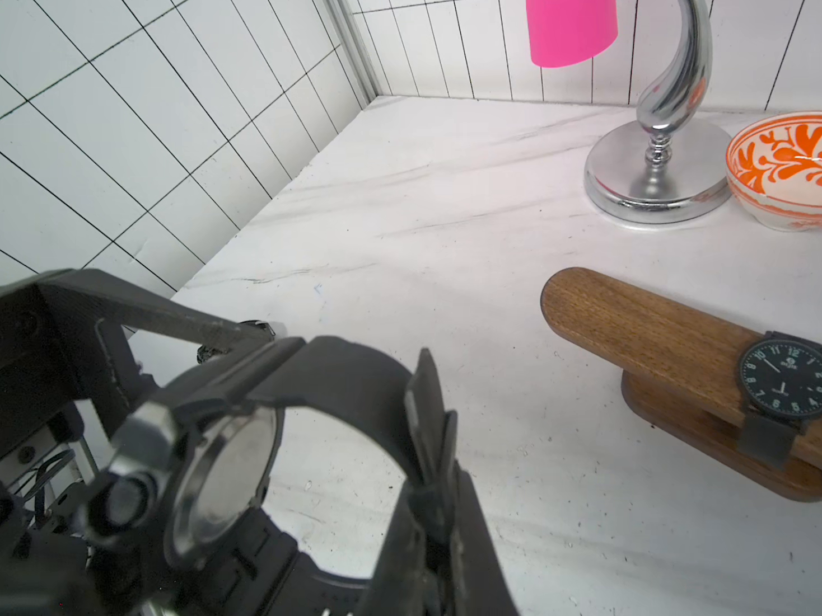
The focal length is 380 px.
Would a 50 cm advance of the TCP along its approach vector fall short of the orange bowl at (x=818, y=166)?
No.
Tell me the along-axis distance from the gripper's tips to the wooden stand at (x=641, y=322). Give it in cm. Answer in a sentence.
For the fingertips to be even with the wooden stand at (x=641, y=322), the arm must advance 14 cm.
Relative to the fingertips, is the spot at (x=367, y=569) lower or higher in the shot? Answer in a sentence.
The spot at (x=367, y=569) is lower in the shot.
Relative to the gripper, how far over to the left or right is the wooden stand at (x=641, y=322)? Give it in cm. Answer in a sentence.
The sideways correction needed to align the end effector with the wooden stand at (x=641, y=322) is 13 cm to the right.
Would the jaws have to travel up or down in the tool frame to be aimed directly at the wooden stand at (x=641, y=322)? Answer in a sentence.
To aim directly at the wooden stand at (x=641, y=322), the end effector must shift, in its own frame, down.
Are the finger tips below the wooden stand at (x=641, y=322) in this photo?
Yes.
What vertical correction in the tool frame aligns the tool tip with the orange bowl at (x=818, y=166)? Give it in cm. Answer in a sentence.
The gripper's vertical error to the orange bowl at (x=818, y=166), expressed in its own frame, is 3 cm up.
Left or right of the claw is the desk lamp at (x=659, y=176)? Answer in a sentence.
In this image, the desk lamp at (x=659, y=176) sits on the gripper's right.
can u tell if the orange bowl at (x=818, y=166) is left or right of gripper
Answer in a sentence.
Relative to the end effector, the orange bowl at (x=818, y=166) falls on the right.
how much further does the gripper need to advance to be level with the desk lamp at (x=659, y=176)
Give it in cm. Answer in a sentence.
In the pointing direction, the distance still to close between the jaws and the desk lamp at (x=659, y=176) is 28 cm.
